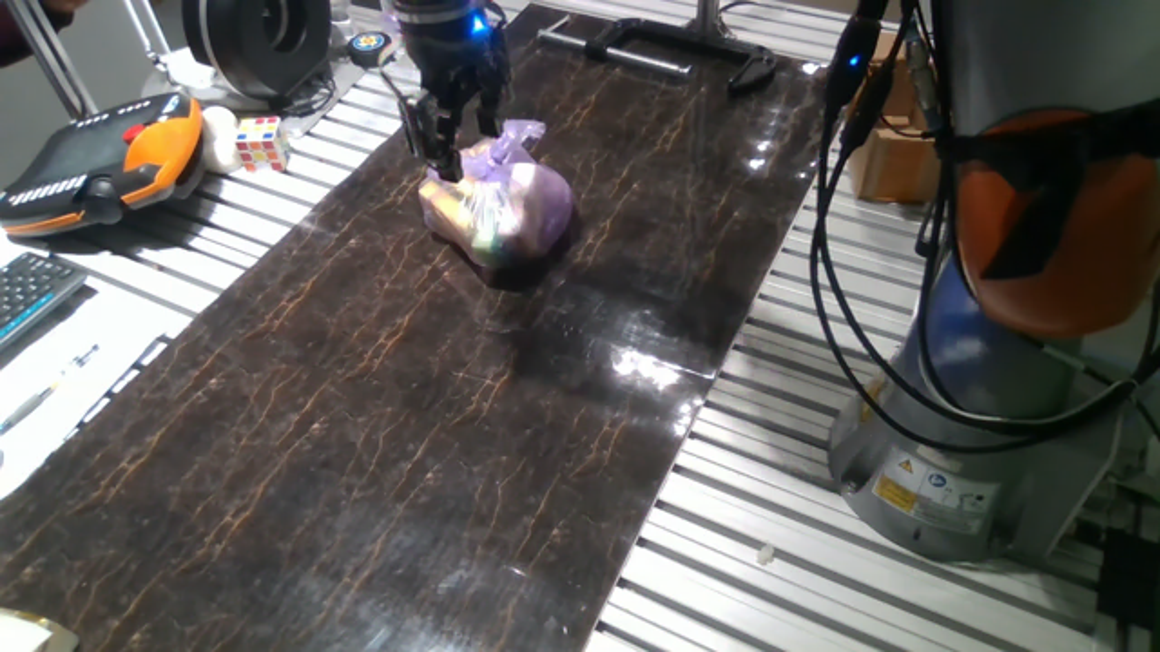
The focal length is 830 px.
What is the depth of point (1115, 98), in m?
0.44
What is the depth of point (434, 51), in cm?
70.7
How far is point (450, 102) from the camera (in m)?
0.75
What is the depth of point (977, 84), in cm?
47.3
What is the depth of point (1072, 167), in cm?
45.3
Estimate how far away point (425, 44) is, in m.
0.70
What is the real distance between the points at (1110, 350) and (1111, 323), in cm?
2.1
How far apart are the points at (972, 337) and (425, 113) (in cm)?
47.2
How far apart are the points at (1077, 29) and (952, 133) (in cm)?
8.6
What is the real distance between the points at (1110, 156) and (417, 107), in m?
0.51
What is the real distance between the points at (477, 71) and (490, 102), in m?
0.07
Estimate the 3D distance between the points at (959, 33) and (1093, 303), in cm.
17.2
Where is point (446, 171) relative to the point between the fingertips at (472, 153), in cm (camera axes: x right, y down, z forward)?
-1.9, 2.5, -4.0
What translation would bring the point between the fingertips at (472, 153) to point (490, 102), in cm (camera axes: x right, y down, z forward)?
1.9, -4.9, -0.7
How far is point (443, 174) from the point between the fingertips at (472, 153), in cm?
5.4
